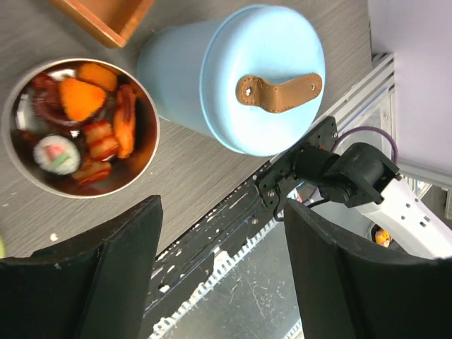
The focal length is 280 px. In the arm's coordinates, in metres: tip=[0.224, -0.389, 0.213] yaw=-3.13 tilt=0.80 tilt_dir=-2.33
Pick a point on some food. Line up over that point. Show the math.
Food: at (124, 119)
Going straight down, the gripper lands at: (129, 144)
Error right in the image: about -0.004 m
Error up in the image: about 0.025 m
Image right, in the arm's axes = (cos(yaw), sin(yaw)) = (cos(-3.13), sin(-3.13)) = (-1.000, -0.012)
Image up, in the arm's axes = (-sin(yaw), cos(yaw)) = (0.012, -1.000)
Move = error right * image right + error up * image up = -0.004 * (-1.000, -0.012) + 0.025 * (0.012, -1.000) = (0.004, -0.025) m
Target = tip + move = (0.224, -0.389) + (0.004, -0.025) = (0.228, -0.414) m
Distance to move = sqrt(0.004^2 + (-0.025)^2) = 0.025 m
Lined up already (within 0.02 m)? 0.025 >= 0.02, so no
